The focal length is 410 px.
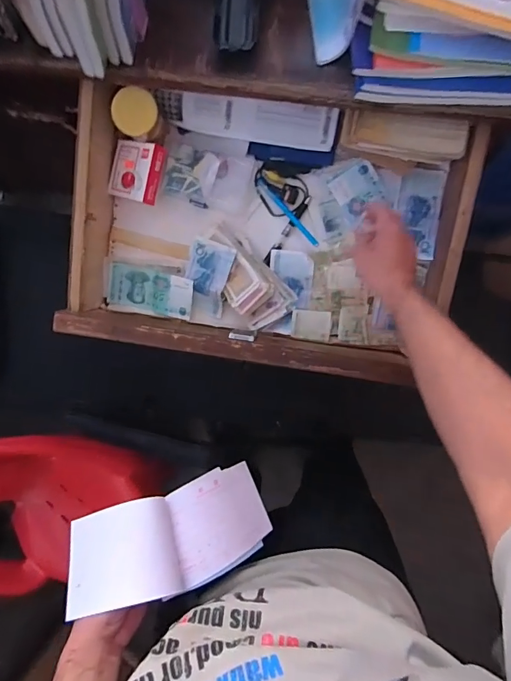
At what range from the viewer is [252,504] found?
536 millimetres

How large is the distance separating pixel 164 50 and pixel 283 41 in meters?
0.15

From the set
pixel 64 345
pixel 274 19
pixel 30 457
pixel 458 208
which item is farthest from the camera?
pixel 64 345

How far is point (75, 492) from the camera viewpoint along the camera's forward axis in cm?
111.1

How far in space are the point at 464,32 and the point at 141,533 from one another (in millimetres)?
645

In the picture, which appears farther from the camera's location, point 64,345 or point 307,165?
point 64,345

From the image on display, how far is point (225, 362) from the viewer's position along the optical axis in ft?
4.81

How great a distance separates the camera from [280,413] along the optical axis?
4.684 feet

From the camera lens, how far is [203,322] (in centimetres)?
71.7

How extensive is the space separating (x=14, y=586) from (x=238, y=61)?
4.207 feet

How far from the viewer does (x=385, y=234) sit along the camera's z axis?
0.51 meters

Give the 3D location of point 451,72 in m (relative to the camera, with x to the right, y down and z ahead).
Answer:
(0.223, -0.307, 0.469)

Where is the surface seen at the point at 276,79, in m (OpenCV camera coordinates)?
(0.025, -0.319, 0.503)

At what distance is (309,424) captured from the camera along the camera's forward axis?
1.39 metres

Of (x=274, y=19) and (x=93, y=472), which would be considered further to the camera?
(x=93, y=472)

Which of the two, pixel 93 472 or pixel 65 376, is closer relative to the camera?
pixel 93 472

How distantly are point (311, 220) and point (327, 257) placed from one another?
0.07 metres

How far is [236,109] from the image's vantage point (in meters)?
0.62

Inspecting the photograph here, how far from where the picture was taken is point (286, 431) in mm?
1410

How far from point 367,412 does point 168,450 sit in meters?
0.62

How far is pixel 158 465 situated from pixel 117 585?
0.77 metres

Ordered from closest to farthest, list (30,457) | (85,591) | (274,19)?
(85,591) < (274,19) < (30,457)

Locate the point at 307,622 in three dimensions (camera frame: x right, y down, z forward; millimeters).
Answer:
(45, 240, 348)
